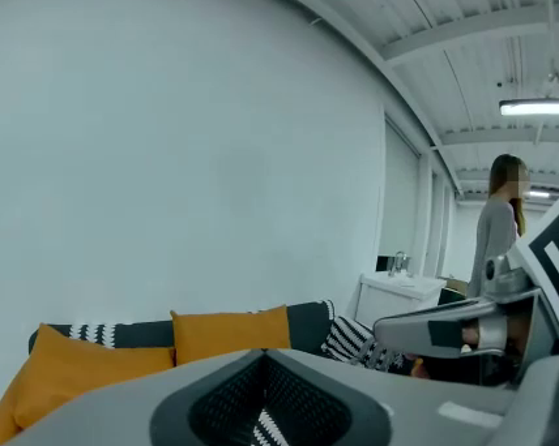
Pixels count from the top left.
[INFO] camera proximity the surface at column 191, row 292 vs the surface at column 382, row 170: surface at column 191, row 292
[INFO] the surface at column 264, row 133 distance to camera (inches): 38.9
[INFO] the surface at column 382, row 262 camera depth (inches): 83.7
[INFO] range the surface at column 191, row 292 to the surface at column 291, row 325 (inches): 22.4
[INFO] the surface at column 289, row 307 → the surface at column 264, row 133 length (inches): 37.4
[INFO] measured depth of the surface at column 291, row 325 (inches): 38.6
